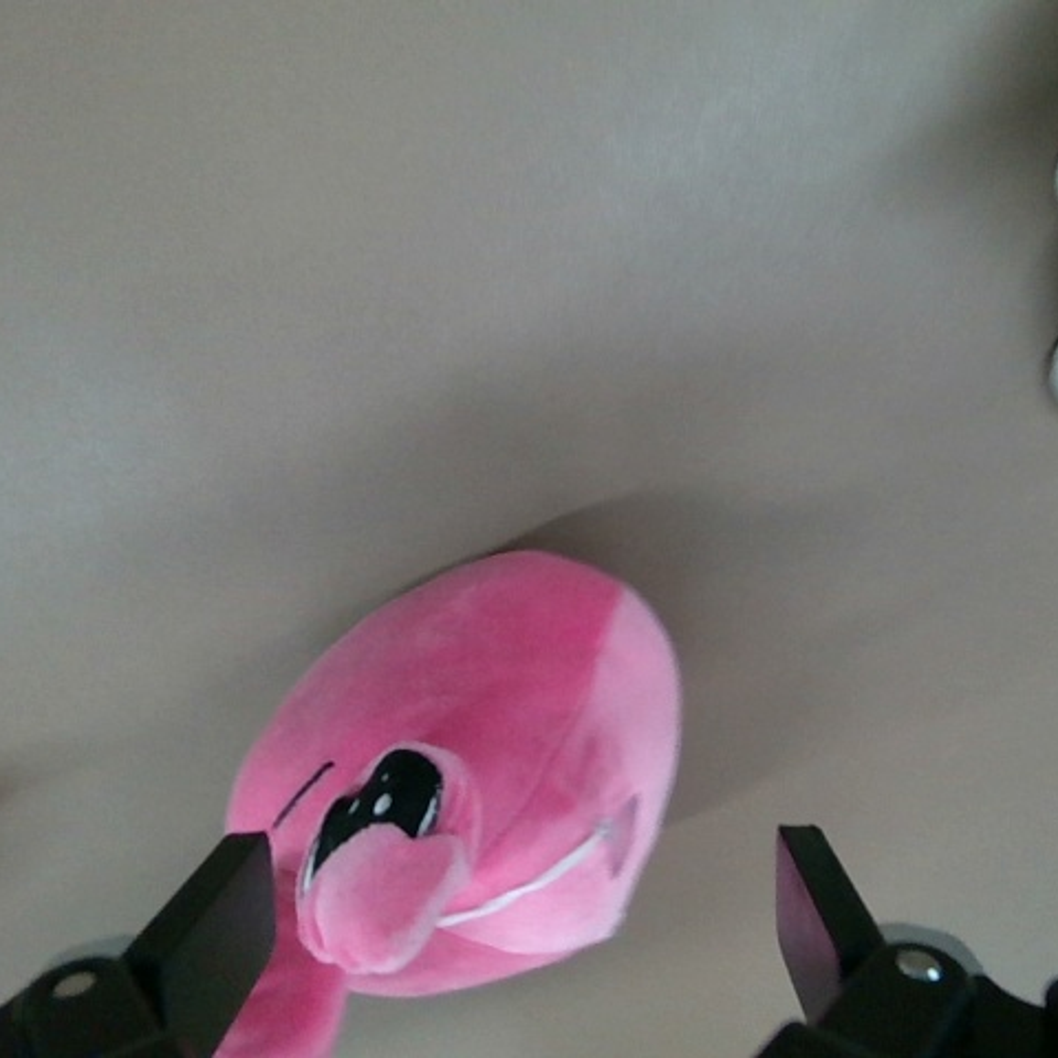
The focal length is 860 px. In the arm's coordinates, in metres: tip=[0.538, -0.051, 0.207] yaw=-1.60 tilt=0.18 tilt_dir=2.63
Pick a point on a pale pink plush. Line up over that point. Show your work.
Pale pink plush: pixel (521, 671)
Where the gripper would land: (583, 582)
Gap right in the image ≈ -0.017 m
Gap up in the image ≈ -0.012 m
Image right, in the arm's axes = (cos(yaw), sin(yaw)) = (cos(-1.60), sin(-1.60)) = (-0.029, -1.000)
Image up, in the arm's axes = (-sin(yaw), cos(yaw)) = (1.000, -0.029)
Move = gap right · image right + gap up · image up = -0.017 · (-0.029, -1.000) + (-0.012) · (1.000, -0.029) = (-0.012, 0.017) m
Goal = tip + move = (0.538, -0.051) + (-0.012, 0.017) = (0.526, -0.034) m
Length of the move = √((-0.012)² + 0.017²) = 0.021 m
Lined up before moving (within 0.02 m)? 0.021 ≥ 0.02, so no
